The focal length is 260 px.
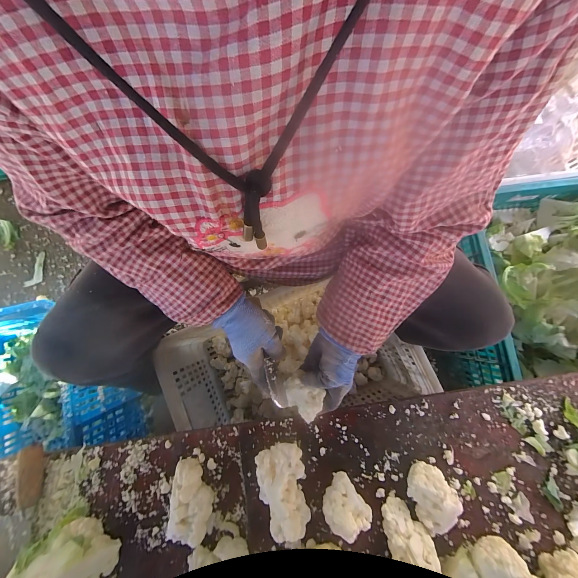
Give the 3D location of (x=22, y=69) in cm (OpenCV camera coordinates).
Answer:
(-12.0, -9.8, 11.6)

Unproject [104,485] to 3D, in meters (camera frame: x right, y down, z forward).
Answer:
(-0.284, 0.303, 0.398)

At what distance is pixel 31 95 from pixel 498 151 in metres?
0.302

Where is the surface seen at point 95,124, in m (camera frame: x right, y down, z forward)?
(-0.104, -0.089, 0.139)

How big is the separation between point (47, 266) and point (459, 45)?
42.75 inches

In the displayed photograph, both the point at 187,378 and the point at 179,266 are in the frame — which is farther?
the point at 187,378

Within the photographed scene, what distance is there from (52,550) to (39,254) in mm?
822

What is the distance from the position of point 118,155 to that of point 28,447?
19.57 inches

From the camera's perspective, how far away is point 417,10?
0.335 feet

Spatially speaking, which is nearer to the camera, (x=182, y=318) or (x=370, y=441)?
(x=182, y=318)

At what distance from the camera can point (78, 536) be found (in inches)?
13.49

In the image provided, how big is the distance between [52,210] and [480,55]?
0.357m

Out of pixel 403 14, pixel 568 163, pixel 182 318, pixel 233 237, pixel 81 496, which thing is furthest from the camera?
pixel 568 163

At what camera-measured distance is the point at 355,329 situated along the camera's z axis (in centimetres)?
33.2

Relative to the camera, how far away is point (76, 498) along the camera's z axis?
39.2 cm

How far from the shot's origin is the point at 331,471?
1.289 ft

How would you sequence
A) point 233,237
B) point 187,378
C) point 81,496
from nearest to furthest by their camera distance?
point 233,237, point 81,496, point 187,378

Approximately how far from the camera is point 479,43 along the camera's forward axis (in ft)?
0.369

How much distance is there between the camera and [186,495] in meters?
0.350

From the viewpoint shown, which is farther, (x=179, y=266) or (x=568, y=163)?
(x=568, y=163)

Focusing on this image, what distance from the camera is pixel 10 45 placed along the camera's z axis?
108 millimetres

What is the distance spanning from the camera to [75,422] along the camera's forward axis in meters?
0.503

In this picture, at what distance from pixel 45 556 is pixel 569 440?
0.742 m
